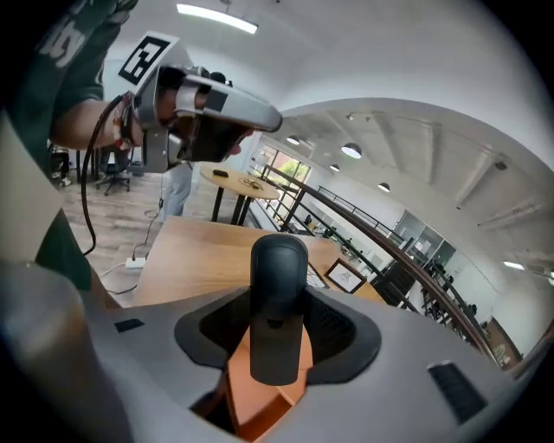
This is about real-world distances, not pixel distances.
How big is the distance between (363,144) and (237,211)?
5223mm

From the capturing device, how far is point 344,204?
6640 mm

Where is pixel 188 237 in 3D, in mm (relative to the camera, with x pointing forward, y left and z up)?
(405, 315, -55)

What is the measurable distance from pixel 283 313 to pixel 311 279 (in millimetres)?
440

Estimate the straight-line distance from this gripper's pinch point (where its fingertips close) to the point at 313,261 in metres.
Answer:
0.559

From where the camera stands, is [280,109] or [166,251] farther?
[280,109]

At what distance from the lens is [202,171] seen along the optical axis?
3.635ft

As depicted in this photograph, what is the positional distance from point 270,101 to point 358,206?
5981 millimetres

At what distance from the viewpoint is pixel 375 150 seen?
3.817 meters

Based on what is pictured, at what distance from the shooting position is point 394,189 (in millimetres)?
4422

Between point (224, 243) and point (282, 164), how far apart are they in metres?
6.792

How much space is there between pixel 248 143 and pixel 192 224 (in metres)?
2.892

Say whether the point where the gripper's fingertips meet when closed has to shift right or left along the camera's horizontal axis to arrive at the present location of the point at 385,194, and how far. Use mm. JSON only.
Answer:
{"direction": "right", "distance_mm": 4960}

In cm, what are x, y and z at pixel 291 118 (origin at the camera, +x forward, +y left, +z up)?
(444.2, -54.3, 415.8)

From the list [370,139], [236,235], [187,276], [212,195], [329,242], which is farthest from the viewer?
[370,139]

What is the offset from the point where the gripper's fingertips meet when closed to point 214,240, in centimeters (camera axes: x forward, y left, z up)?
(35.0, 23.0, -1.5)

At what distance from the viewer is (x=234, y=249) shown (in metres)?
0.464

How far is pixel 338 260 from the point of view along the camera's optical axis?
19.73 inches

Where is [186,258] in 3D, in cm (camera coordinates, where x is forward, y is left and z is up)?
(33.7, 27.3, -10.9)

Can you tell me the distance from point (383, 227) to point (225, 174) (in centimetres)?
656.0

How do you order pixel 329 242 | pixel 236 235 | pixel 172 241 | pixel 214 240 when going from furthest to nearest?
pixel 329 242, pixel 236 235, pixel 214 240, pixel 172 241

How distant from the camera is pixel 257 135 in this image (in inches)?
103.54

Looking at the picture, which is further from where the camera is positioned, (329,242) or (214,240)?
(329,242)

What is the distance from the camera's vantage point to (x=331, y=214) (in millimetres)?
7415

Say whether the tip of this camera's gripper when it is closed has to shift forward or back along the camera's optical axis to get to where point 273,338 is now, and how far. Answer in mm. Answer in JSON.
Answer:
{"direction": "back", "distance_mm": 19}

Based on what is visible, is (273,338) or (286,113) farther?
(286,113)

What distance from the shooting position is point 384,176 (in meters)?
4.630
